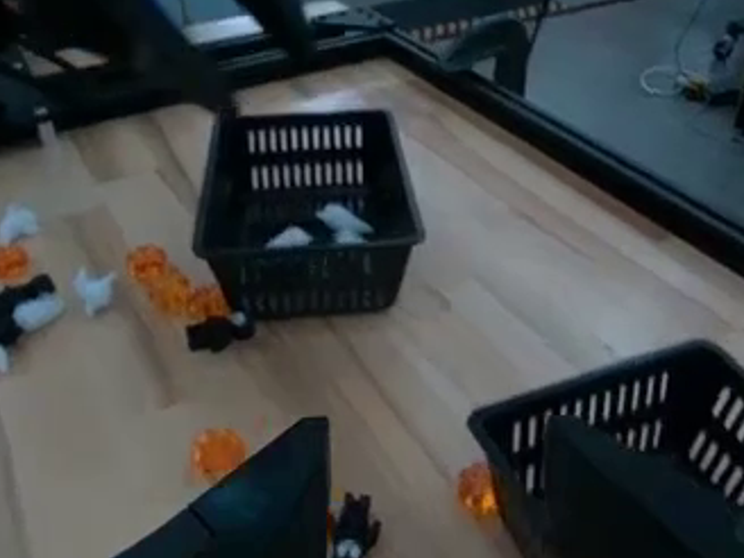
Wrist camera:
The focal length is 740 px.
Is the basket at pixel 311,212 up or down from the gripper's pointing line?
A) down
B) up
A
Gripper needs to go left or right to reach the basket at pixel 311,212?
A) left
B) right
A
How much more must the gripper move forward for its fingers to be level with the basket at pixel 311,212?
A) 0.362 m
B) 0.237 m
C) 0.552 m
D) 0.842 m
A
